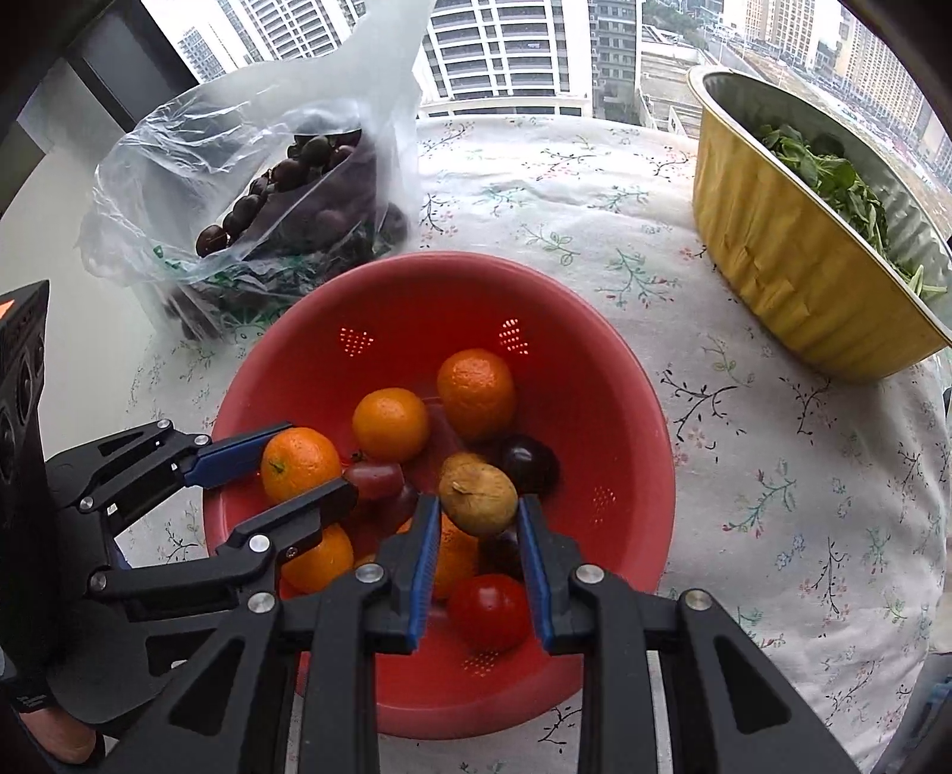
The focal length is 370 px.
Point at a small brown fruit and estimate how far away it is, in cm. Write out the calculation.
Pixel: (478, 490)
Opposite edges: (449, 468), (508, 527)
Size in the image = sqrt((508 - 449)^2 + (527 - 468)^2) = 83 px
Actual size: about 2.7 cm
Distance from the camera = focal length * actual size / size in the image = 370 * 2.7 / 83 = 12.0 cm
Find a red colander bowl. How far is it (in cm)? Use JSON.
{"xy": [619, 417], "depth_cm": 11.9}
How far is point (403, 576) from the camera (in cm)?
8.1
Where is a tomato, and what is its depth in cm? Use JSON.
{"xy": [489, 612], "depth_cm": 11.6}
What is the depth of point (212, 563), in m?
0.083
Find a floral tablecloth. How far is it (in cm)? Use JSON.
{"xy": [773, 477], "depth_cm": 14.0}
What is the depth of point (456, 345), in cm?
17.2
